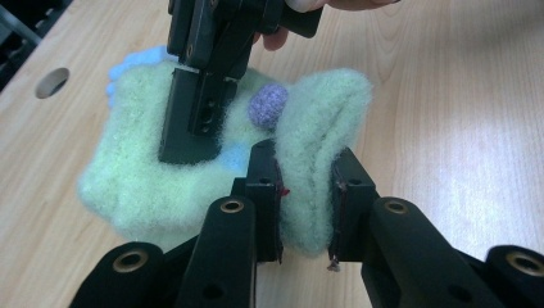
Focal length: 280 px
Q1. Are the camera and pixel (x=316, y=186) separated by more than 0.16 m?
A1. no

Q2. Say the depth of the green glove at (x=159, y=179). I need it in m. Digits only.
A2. 0.092

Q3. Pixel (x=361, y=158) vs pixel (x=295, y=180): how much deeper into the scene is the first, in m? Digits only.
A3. 0.113

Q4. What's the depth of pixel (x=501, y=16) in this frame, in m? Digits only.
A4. 0.220

